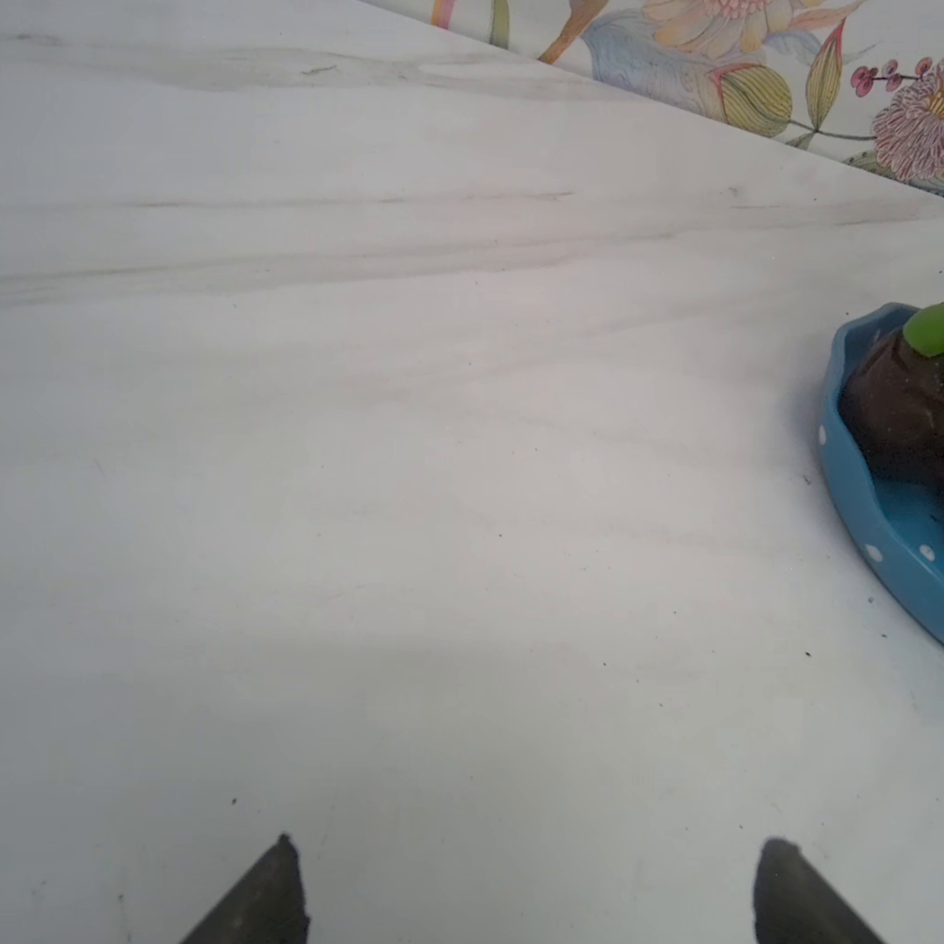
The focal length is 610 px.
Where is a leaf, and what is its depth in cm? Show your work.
Location: (750, 88)
Edge pixels: (724, 110), (790, 89)
Size in pixels = √((790 - 724)² + (110 - 89)²) = 69 px
Real size ≈ 4.7 cm
Distance from the camera = focal length × real size / size in pixels = 610 × 4.7 / 69 = 41.6 cm
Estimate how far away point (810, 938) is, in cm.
7.7
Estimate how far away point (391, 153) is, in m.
0.28
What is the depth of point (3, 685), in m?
0.14
